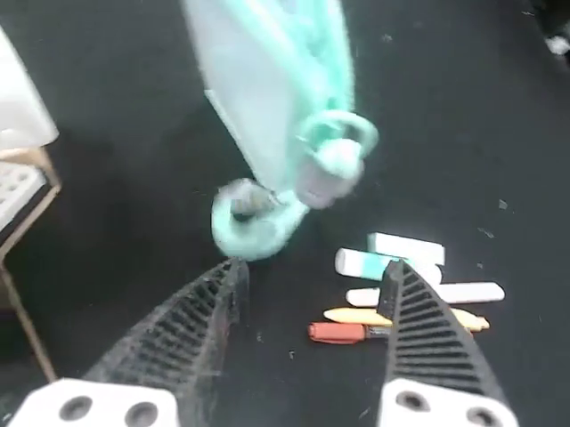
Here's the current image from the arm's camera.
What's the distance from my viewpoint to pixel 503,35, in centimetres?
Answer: 42.6
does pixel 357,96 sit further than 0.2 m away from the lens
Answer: yes
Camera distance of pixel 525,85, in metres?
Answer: 0.420
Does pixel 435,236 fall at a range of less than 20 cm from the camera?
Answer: no
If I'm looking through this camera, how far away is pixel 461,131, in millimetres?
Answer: 386
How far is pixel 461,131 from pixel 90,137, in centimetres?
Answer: 32.4
